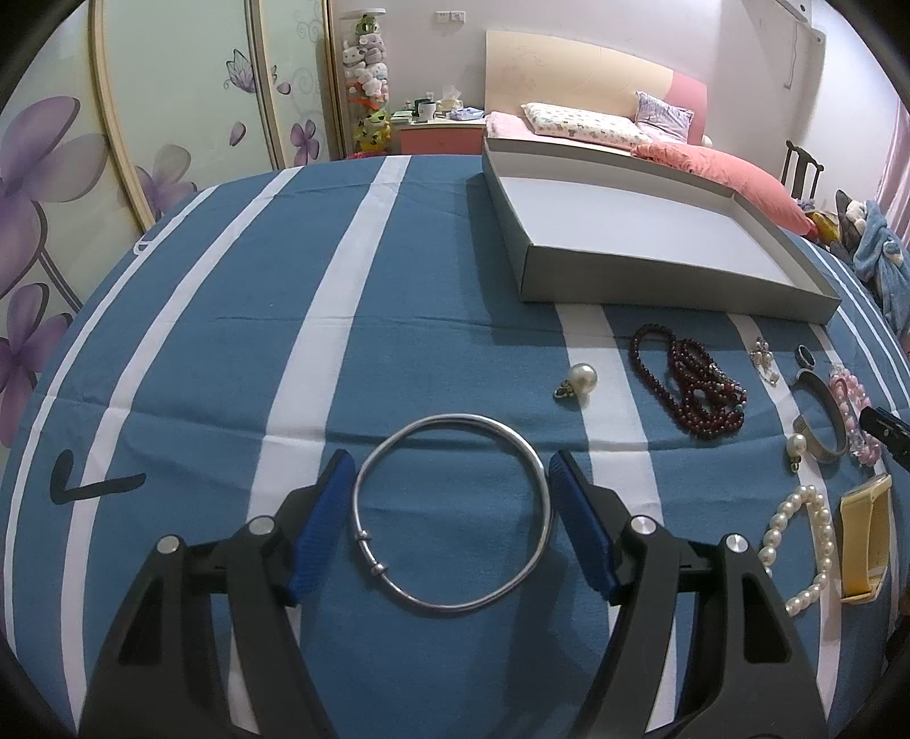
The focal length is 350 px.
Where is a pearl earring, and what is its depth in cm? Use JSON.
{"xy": [579, 383], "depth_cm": 13.7}
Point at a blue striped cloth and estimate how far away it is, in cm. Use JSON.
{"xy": [307, 311], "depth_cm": 17.2}
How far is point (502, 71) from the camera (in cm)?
138.1
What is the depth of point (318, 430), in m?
0.130
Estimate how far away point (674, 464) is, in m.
0.120
